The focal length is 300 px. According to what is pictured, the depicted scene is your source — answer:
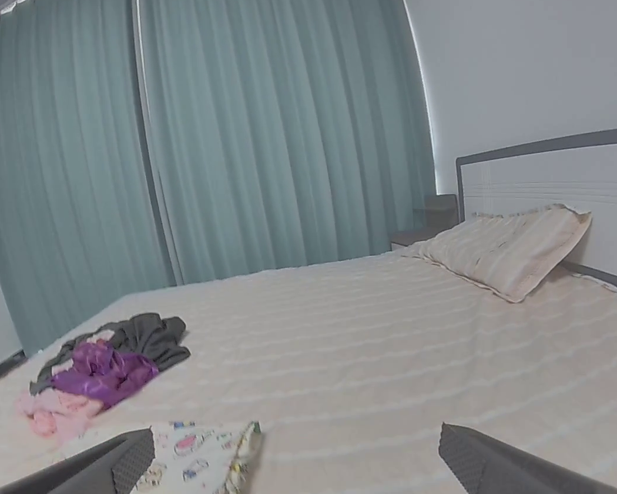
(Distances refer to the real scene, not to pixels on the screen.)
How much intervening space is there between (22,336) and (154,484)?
101.93 inches

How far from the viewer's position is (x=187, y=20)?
1618 millimetres

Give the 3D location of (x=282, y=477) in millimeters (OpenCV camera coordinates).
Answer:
(-30, 296, 326)

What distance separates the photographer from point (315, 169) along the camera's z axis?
1.83 m

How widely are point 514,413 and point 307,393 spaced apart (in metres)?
0.35

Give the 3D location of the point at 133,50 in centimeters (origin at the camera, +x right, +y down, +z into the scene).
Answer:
(-109.0, -129.4, 160.8)

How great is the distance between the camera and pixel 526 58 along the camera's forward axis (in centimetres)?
93.5

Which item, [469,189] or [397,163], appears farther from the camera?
[397,163]

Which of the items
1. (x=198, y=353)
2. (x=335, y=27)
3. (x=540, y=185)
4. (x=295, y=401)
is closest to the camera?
(x=295, y=401)

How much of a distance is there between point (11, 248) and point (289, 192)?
2.13 meters

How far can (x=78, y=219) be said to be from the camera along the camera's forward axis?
172.8cm

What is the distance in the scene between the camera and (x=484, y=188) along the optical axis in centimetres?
137.2

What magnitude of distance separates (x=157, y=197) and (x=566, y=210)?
201.0 centimetres

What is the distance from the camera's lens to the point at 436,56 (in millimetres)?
1563

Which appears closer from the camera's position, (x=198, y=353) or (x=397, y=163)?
(x=198, y=353)

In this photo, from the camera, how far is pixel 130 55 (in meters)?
1.61

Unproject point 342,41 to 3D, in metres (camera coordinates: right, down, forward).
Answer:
(0.224, -1.280, 1.726)

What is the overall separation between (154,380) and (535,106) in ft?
4.98

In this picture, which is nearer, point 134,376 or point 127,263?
point 134,376

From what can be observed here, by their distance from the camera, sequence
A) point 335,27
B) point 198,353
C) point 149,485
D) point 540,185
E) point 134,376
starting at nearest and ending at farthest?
point 149,485 < point 134,376 < point 198,353 < point 540,185 < point 335,27

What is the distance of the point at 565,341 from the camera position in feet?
1.65

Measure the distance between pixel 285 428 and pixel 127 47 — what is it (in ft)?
7.46

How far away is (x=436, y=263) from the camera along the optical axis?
1.20m
